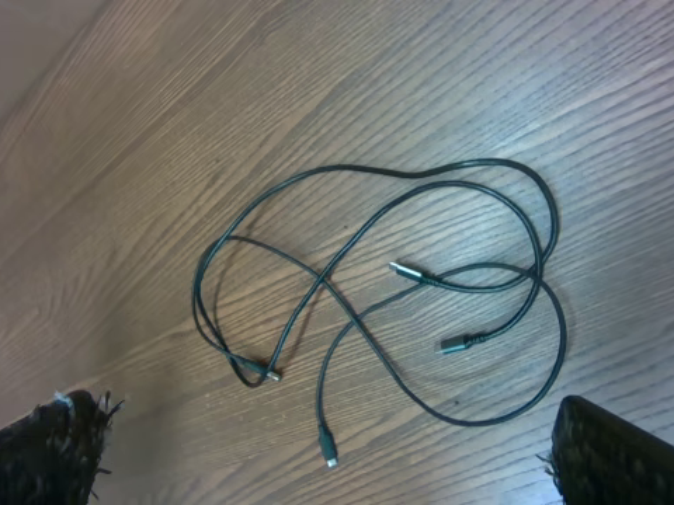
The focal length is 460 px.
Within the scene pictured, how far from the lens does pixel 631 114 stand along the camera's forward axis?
12.21 inches

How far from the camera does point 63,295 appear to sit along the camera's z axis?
598mm

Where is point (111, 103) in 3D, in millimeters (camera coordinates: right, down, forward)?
(-265, -176, 530)

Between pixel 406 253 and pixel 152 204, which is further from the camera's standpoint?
pixel 152 204

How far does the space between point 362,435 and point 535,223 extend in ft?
0.791

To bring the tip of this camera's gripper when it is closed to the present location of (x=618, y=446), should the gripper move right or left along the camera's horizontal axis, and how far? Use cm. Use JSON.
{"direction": "right", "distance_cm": 4.8}

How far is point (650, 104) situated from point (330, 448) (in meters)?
0.381

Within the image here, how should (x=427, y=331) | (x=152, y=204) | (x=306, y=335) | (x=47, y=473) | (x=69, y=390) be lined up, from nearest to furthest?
(x=47, y=473)
(x=427, y=331)
(x=306, y=335)
(x=152, y=204)
(x=69, y=390)

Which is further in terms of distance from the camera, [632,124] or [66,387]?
[66,387]

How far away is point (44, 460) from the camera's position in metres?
0.075

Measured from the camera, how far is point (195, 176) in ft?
1.584

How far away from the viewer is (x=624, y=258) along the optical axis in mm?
319

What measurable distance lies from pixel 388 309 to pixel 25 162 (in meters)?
0.541

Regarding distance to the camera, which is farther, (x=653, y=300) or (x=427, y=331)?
(x=427, y=331)

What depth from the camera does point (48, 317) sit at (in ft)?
2.019

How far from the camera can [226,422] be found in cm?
49.1

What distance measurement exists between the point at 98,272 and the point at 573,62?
21.56 inches

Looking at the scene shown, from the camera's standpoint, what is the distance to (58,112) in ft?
1.881

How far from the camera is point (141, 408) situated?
1.800ft

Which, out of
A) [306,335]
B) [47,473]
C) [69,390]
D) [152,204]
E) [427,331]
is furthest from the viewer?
[69,390]

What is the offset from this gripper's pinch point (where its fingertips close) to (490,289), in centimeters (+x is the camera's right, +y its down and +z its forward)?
(12.2, -0.5, 26.4)

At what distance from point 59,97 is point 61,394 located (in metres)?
0.396

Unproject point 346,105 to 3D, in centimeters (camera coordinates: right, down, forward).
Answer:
(0.8, -12.9, 40.1)

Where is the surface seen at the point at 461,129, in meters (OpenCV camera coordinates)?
(0.098, -0.097, 0.360)

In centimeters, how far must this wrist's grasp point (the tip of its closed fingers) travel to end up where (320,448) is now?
38.0

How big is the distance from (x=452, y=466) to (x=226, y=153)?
0.360 metres

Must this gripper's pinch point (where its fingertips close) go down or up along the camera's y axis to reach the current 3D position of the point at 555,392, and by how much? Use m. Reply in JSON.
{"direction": "down", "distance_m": 0.072}
